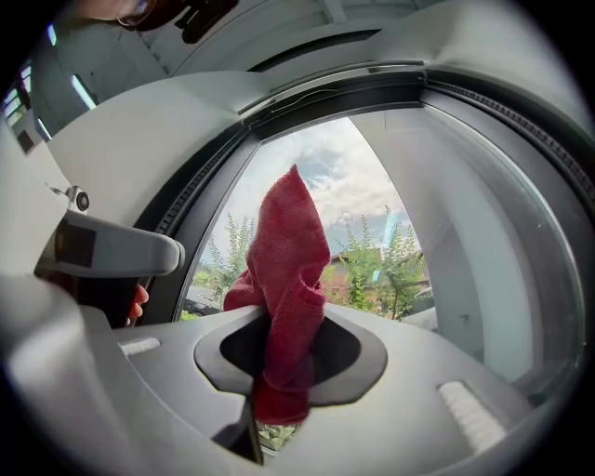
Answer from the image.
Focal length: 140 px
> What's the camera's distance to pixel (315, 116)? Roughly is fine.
around 42 cm
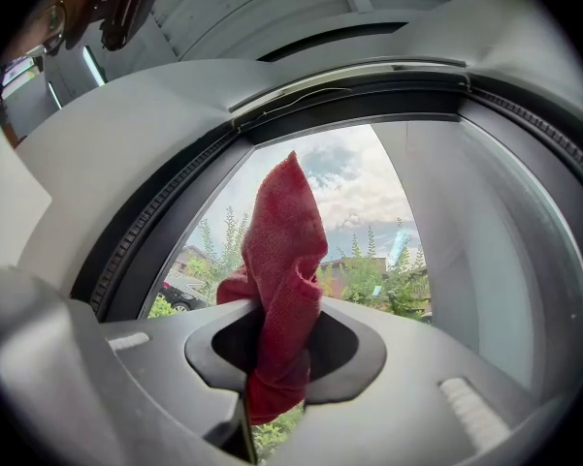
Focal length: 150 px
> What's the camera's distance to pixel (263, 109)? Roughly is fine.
around 34 cm
